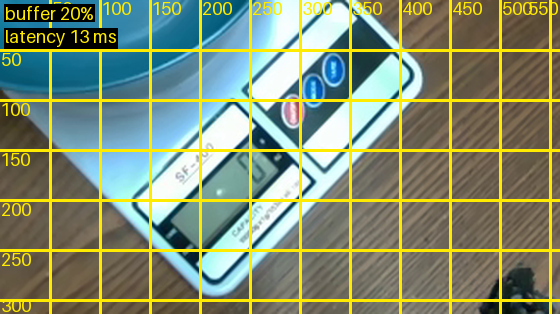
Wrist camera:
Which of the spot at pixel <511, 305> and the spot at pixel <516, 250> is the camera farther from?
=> the spot at pixel <516, 250>
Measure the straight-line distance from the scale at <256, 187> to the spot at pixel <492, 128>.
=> 13 cm
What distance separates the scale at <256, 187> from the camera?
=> 26 cm
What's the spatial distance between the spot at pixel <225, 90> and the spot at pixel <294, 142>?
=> 4 cm
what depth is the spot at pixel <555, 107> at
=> 30 cm
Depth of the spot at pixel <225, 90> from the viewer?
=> 26 cm
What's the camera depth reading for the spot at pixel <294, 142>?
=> 26 cm
